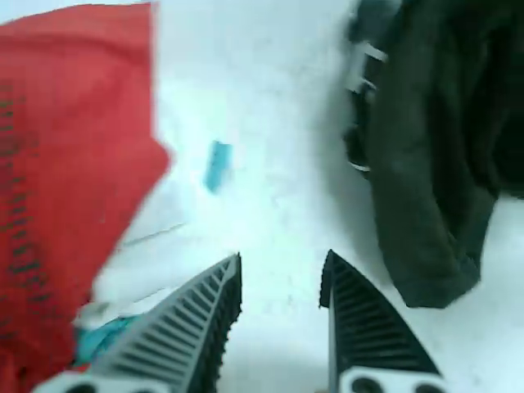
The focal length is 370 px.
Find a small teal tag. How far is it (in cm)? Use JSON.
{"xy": [217, 164], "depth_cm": 24.4}
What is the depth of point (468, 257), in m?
0.211
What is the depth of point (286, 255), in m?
0.251
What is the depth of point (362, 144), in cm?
23.1
